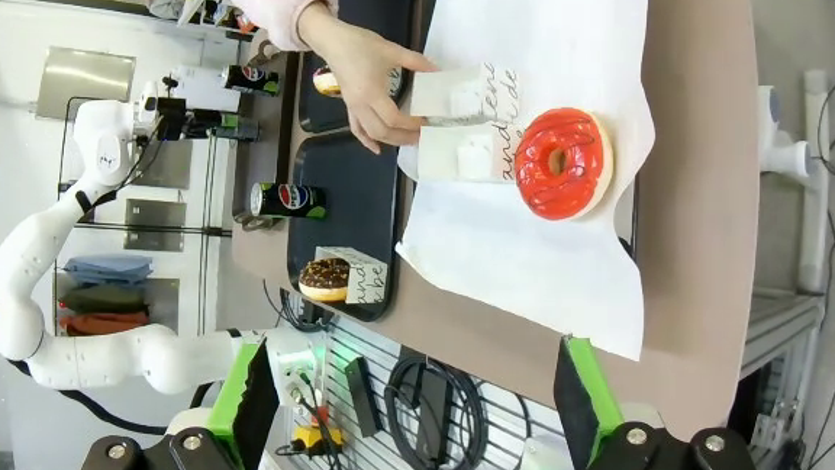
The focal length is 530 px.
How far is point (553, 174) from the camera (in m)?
0.422
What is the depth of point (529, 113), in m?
0.468
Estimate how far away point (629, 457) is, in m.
0.086
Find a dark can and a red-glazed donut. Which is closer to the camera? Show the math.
Dark can: pixel (271, 198), depth ≈ 77.9 cm
Red-glazed donut: pixel (564, 160), depth ≈ 42.1 cm
Depths: 42.1 < 77.9
Answer: red-glazed donut
